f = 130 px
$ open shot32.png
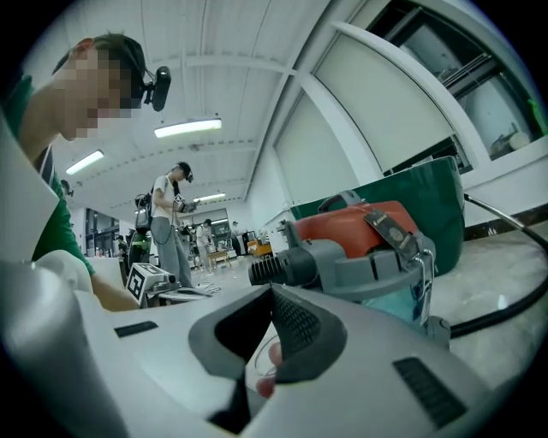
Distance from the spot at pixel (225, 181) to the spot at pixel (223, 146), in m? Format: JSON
{"estimate_m": 1.85}
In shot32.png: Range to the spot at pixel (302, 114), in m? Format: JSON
{"estimate_m": 1.72}
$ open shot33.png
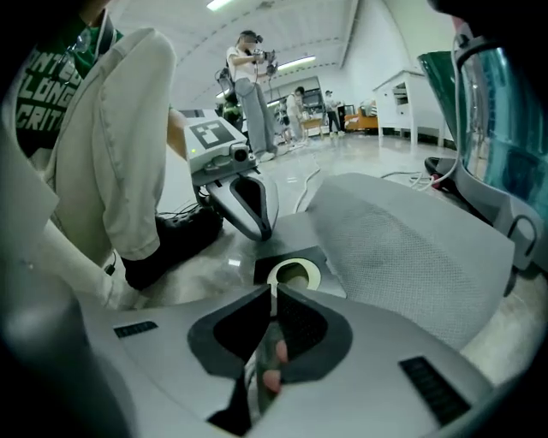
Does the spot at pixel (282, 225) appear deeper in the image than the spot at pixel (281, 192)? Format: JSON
{"estimate": false}
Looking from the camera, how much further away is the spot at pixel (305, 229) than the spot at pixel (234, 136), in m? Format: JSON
{"estimate_m": 0.06}
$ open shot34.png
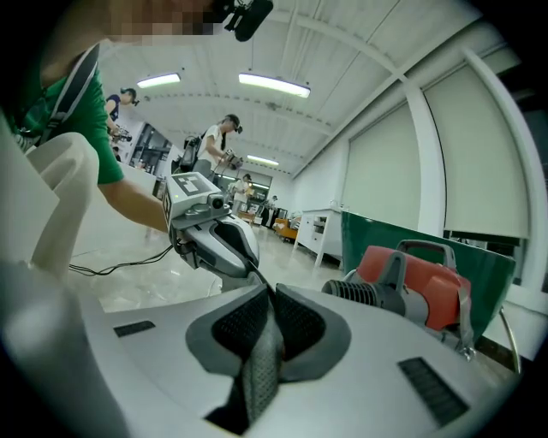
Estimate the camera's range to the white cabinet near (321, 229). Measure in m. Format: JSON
{"estimate_m": 1.67}
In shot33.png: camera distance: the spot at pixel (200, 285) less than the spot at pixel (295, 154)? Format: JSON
{"estimate": true}
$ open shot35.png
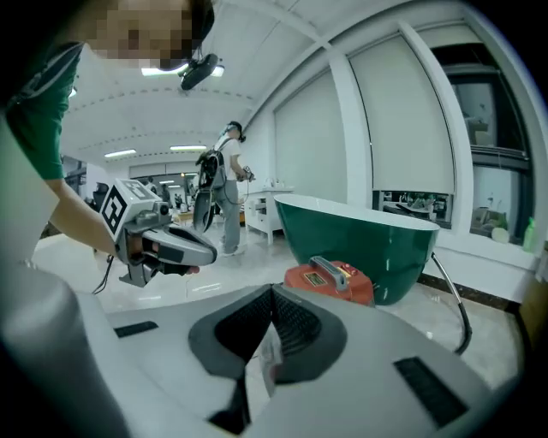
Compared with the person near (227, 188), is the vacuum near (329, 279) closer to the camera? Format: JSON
{"estimate": true}
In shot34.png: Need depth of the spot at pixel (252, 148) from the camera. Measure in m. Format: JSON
{"estimate_m": 4.37}
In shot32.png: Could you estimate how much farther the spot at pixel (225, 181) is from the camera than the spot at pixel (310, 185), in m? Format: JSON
{"estimate_m": 2.34}
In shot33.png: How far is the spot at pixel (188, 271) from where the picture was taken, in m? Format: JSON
{"estimate_m": 0.23}
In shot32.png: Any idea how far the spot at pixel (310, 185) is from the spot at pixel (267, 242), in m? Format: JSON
{"estimate_m": 1.51}
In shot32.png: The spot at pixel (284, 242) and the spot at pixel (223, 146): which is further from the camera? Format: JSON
{"estimate": "spot at pixel (223, 146)"}
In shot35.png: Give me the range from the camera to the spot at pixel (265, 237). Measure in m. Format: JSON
{"estimate_m": 2.10}
